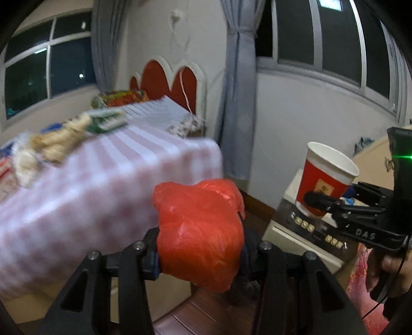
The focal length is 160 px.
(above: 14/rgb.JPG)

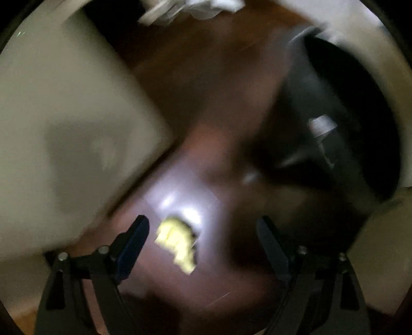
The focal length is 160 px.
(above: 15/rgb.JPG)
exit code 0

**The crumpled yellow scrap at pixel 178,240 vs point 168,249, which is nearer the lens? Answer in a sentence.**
The closer one is the crumpled yellow scrap at pixel 178,240.

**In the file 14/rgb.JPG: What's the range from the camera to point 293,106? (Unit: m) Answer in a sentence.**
I'd estimate 0.684 meters.

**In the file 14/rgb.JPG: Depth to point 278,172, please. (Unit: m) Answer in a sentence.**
The camera is 0.913 meters from point 278,172.

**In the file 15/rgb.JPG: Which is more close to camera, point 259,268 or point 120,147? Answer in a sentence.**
Point 120,147 is closer.

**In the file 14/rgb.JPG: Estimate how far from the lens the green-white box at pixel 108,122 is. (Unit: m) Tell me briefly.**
0.236 meters or so.

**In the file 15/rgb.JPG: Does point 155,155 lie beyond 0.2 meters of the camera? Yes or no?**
yes

